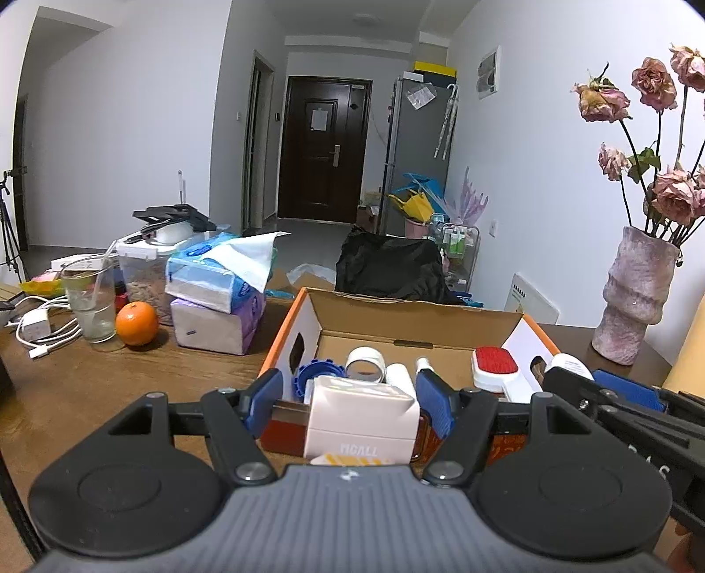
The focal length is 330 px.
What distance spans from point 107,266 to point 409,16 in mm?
3835

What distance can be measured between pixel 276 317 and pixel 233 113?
2.81 meters

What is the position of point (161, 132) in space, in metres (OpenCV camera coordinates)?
(-1.582, -1.350, 2.169)

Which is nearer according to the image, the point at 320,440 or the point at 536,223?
the point at 320,440

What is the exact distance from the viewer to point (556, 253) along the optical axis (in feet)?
3.61

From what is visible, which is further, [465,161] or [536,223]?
[465,161]

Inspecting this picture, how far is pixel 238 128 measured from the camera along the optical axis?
2.77m

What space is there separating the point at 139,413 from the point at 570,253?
50.58 inches

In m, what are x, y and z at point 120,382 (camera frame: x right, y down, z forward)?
(-0.275, 0.105, 0.311)

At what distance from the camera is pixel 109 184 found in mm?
2308

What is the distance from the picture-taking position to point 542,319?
1.15 metres

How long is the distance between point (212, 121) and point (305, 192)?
240.8 centimetres

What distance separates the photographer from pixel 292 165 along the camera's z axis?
14.402 feet

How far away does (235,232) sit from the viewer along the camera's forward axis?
3255 mm

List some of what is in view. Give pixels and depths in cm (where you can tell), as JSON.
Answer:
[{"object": "white bottle", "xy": [399, 375], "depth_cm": 35.4}, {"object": "white MCALL box", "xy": [361, 419], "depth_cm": 10.8}, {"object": "straw", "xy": [97, 284], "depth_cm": 35.8}, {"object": "red-and-white brush", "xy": [496, 366], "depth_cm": 33.8}, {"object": "open cardboard box", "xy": [423, 318], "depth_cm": 45.5}, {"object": "blue cap", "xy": [314, 371]}]

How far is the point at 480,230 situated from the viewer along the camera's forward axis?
1936 millimetres

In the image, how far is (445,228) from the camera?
1.90m

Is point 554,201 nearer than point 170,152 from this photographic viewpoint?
Yes
